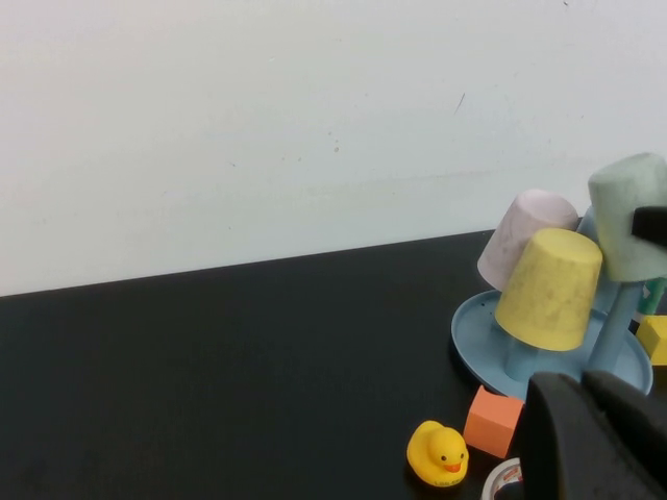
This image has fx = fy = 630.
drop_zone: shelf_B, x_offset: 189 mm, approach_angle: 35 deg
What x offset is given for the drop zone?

189 mm

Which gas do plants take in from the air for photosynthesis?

Carbon dioxide

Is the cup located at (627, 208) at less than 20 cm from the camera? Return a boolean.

false

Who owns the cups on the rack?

I can't tell who owns them from a photo.

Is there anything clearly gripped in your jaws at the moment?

Nothing that I can clearly see

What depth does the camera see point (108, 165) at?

about 58.9 cm

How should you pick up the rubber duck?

Grip it gently around the body, since it is small and probably squeezable.

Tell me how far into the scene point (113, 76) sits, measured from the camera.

about 54.9 cm

